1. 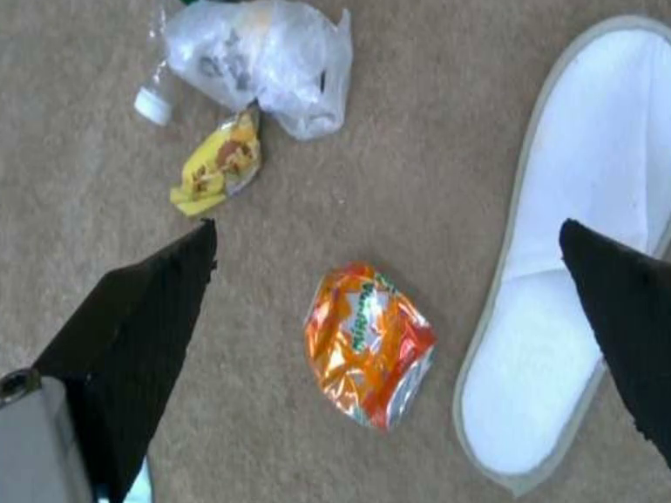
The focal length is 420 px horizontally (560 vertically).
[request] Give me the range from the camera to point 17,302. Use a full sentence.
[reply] Along the camera's viewing axis, point 17,302 is 51.4 cm out.
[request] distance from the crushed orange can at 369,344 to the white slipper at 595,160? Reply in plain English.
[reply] Straight-line distance, the crushed orange can at 369,344 to the white slipper at 595,160: 19.6 cm.
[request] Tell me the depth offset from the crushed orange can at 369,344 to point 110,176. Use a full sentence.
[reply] With the crushed orange can at 369,344 set to zero depth, point 110,176 sits at 13.8 cm.
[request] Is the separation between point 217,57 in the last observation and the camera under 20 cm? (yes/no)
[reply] no
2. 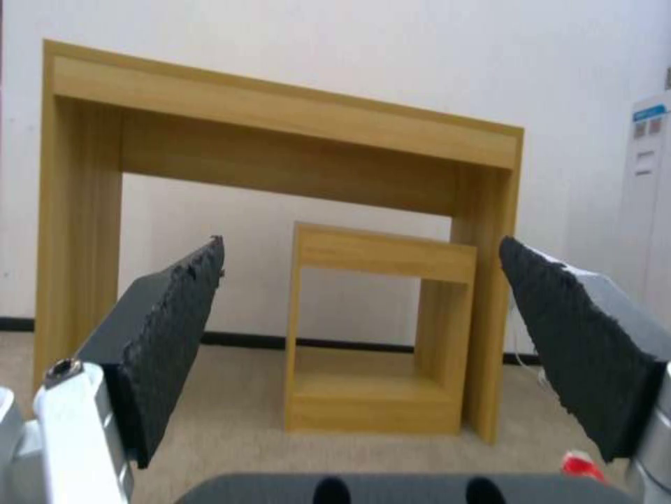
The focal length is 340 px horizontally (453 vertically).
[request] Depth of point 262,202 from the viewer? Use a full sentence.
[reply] The camera is separated from point 262,202 by 157.2 cm.
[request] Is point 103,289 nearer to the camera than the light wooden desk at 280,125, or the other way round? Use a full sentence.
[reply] Between the light wooden desk at 280,125 and point 103,289, the one that comes first in depth is the light wooden desk at 280,125.
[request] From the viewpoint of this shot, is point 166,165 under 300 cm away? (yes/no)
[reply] yes
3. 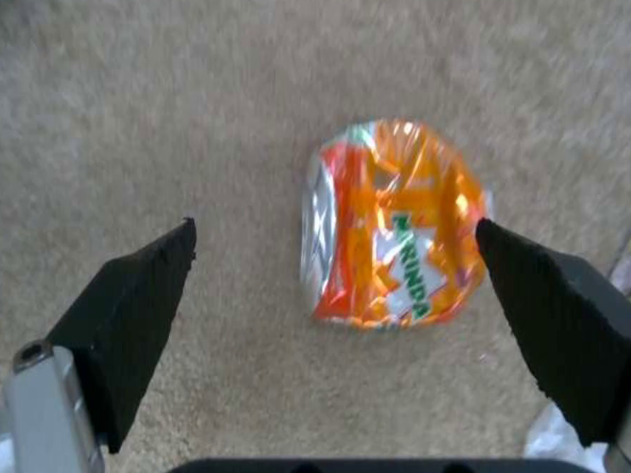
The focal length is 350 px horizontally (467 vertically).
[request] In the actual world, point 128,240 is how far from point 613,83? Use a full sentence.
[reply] The distance of point 128,240 from point 613,83 is about 32.3 cm.
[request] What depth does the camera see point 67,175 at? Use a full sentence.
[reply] The estimated depth of point 67,175 from the camera is 19.7 cm.
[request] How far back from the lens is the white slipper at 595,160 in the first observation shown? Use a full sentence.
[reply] The range from the camera to the white slipper at 595,160 in the first observation shown is 28.8 cm.
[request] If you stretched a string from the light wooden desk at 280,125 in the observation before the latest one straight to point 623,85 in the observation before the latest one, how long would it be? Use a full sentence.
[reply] A string stretched from the light wooden desk at 280,125 in the observation before the latest one to point 623,85 in the observation before the latest one would measure 196.3 cm.
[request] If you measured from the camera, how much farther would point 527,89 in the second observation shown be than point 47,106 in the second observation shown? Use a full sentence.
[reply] The depth gap between point 47,106 in the second observation shown and the farther point 527,89 in the second observation shown is 86.3 cm.
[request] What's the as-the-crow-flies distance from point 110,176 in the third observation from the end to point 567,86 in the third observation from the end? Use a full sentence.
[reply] Measured point to point, point 110,176 in the third observation from the end and point 567,86 in the third observation from the end are 45.5 cm apart.
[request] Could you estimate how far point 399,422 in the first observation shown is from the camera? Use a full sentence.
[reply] The camera sees point 399,422 in the first observation shown at a depth of 36.0 cm.
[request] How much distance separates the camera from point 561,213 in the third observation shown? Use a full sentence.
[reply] The scene depth at point 561,213 in the third observation shown is 22.4 cm.
